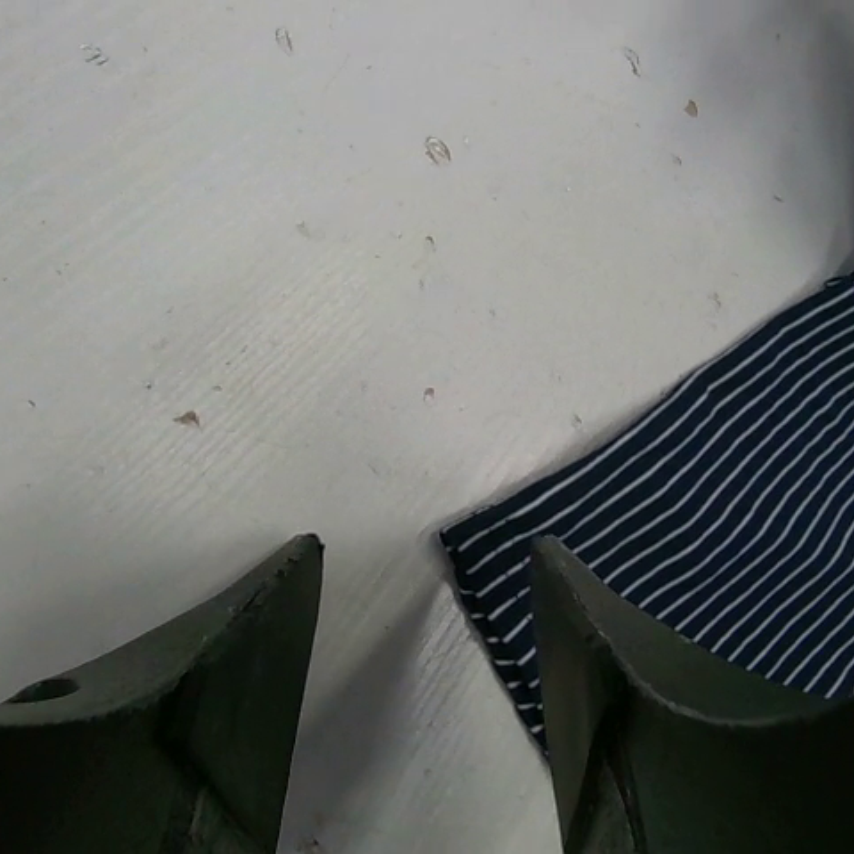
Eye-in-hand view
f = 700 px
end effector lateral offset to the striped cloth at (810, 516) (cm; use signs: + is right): 12
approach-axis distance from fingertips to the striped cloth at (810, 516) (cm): 5
